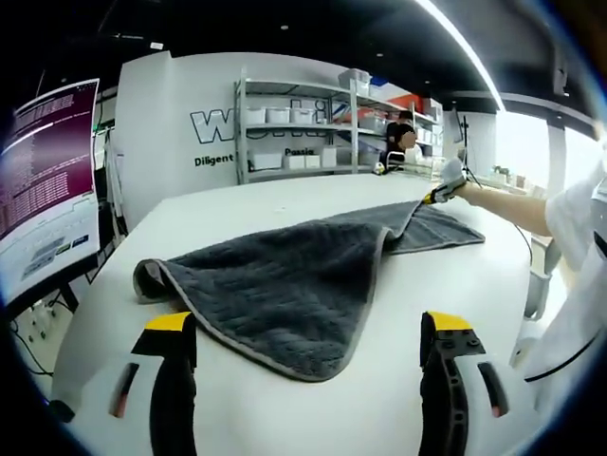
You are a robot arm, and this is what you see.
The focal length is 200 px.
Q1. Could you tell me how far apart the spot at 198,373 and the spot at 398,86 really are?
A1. They're about 5.43 meters apart.

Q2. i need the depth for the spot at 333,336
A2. Estimated at 0.16 meters.

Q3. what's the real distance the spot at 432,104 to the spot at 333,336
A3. ~5.92 meters

